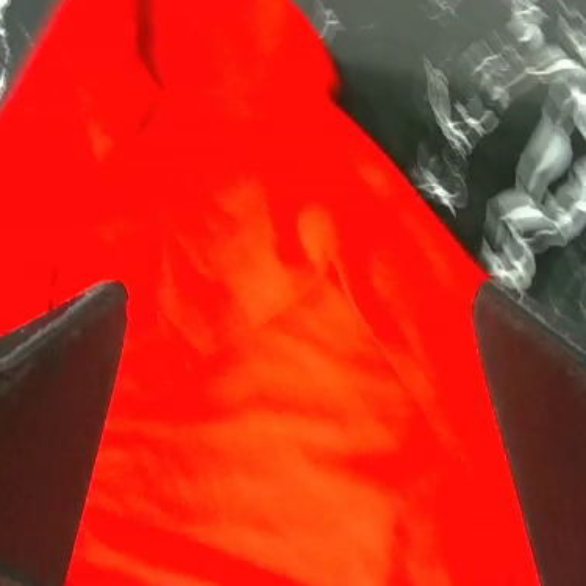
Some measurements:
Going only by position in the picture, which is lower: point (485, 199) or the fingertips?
the fingertips
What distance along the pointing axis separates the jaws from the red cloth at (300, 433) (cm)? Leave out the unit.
4.1
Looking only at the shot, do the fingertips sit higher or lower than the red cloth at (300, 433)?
higher
